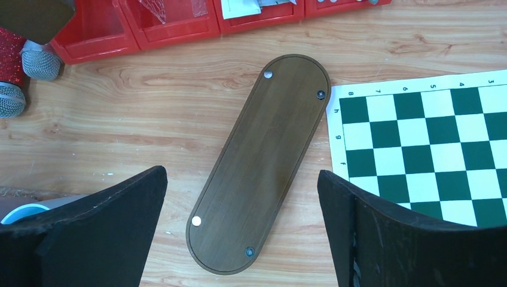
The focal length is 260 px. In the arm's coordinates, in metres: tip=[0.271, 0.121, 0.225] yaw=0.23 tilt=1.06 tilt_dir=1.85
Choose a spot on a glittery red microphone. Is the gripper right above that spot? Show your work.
Glittery red microphone: pixel (13, 103)
Where the gripper would land: (260, 181)
Gap right in the image ≈ -0.367 m
Gap up in the image ≈ 0.120 m
Image right, in the arm's axes = (cos(yaw), sin(yaw)) = (cos(0.23), sin(0.23)) = (0.974, 0.228)
Image up, in the arm's axes = (-sin(yaw), cos(yaw)) = (-0.228, 0.974)
Move = gap right · image right + gap up · image up = -0.367 · (0.974, 0.228) + 0.120 · (-0.228, 0.974) = (-0.385, 0.033) m
Target = tip + move = (0.271, 0.121) + (-0.385, 0.033) = (-0.114, 0.154) m
Distance to move = √((-0.385)² + 0.033²) = 0.386 m
Lined up (within 0.02 m)? 0.386 ≥ 0.02, so no
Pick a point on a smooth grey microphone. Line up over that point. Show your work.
Smooth grey microphone: pixel (41, 61)
Where the gripper would land: (260, 181)
Gap right in the image ≈ -0.322 m
Gap up in the image ≈ 0.179 m
Image right, in the arm's axes = (cos(yaw), sin(yaw)) = (cos(0.23), sin(0.23)) = (0.974, 0.228)
Image up, in the arm's axes = (-sin(yaw), cos(yaw)) = (-0.228, 0.974)
Move = gap right · image right + gap up · image up = -0.322 · (0.974, 0.228) + 0.179 · (-0.228, 0.974) = (-0.354, 0.101) m
Target = tip + move = (0.271, 0.121) + (-0.354, 0.101) = (-0.083, 0.222) m
Distance to move = √((-0.354)² + 0.101²) = 0.368 m
Lined up before the move (within 0.02 m)? 0.368 ≥ 0.02, so no
